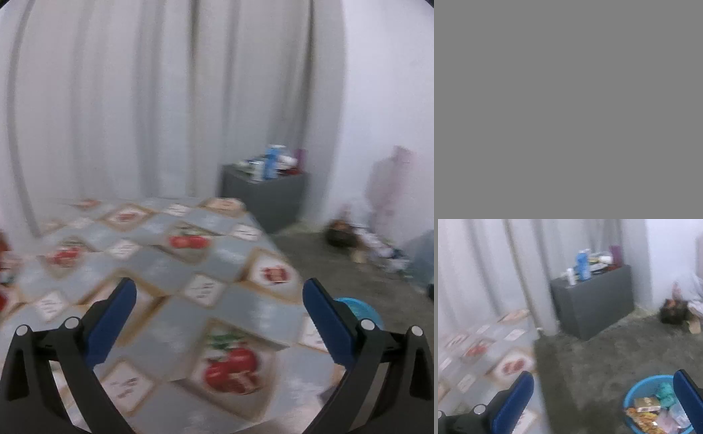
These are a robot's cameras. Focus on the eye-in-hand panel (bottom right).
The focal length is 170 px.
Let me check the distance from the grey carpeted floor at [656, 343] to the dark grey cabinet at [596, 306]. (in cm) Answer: Approx. 46.3 cm
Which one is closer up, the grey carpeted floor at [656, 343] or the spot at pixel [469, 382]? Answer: The spot at pixel [469, 382]
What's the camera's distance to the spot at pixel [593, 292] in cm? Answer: Approx. 110.9 cm
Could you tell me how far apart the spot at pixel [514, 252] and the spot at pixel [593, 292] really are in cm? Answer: Approx. 63.2 cm
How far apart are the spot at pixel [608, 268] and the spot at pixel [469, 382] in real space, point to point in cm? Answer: Approx. 112.9 cm
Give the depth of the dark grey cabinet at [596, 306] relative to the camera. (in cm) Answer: Approx. 116.1 cm
